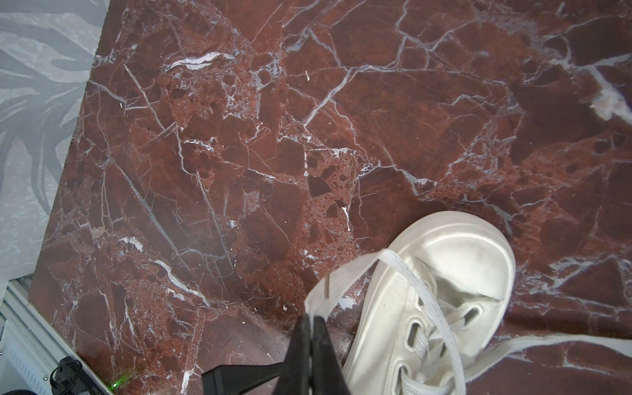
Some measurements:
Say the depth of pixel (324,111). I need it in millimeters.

267 mm.

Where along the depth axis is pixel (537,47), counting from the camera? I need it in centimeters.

20.7 cm.

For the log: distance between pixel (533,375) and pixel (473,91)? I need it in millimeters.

257 mm.

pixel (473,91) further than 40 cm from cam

No.

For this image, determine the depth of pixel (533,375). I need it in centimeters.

20.6 cm.

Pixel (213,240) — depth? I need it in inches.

12.3 in.

